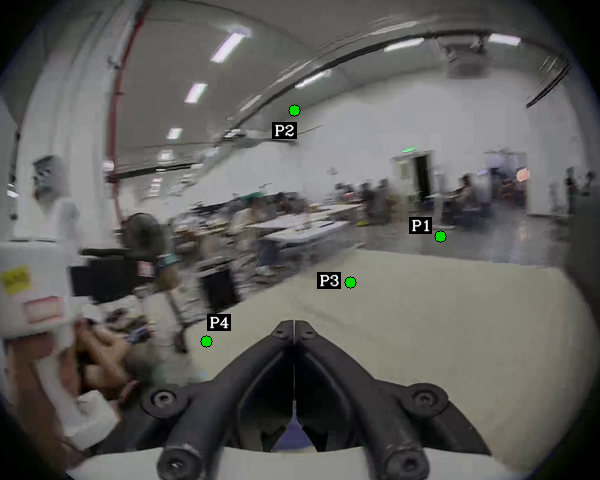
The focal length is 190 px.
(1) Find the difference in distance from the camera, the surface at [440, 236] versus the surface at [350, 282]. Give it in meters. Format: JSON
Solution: {"estimate_m": 1.98}
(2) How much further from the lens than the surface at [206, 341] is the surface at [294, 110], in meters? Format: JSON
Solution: {"estimate_m": 7.04}
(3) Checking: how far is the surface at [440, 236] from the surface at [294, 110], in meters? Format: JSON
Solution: {"estimate_m": 8.33}
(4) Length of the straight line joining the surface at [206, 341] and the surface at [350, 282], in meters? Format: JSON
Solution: {"estimate_m": 0.82}
